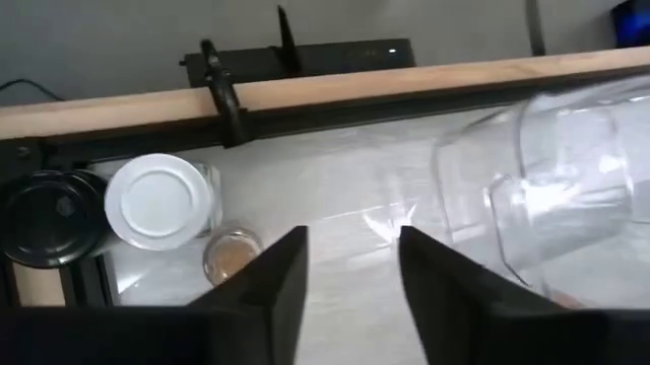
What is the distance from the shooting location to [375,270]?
0.292m

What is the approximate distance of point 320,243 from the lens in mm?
281

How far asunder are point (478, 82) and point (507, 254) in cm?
17.1

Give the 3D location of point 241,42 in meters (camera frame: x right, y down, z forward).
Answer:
(-0.238, -0.398, 0.907)

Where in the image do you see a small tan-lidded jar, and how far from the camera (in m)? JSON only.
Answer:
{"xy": [233, 254], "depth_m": 0.243}

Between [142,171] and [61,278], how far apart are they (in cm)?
15.6

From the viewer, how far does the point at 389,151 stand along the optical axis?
0.296 meters

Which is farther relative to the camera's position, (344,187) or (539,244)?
(539,244)

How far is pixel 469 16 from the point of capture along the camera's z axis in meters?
1.023

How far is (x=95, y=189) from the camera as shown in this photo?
0.147 metres

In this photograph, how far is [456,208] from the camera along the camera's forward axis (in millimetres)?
313

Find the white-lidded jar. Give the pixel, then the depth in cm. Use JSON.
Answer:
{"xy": [160, 200], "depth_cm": 14.4}

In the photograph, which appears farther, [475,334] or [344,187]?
[344,187]

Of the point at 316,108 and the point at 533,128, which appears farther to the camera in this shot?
the point at 533,128

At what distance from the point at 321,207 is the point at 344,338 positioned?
0.116 m

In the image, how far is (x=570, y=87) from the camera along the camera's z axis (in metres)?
0.336

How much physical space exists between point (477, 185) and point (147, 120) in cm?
29.3

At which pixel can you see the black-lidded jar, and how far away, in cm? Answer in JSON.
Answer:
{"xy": [52, 217], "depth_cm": 14.3}

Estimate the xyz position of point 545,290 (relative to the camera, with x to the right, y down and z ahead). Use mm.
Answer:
(227, 109, 338)

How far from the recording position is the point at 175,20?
0.851 m
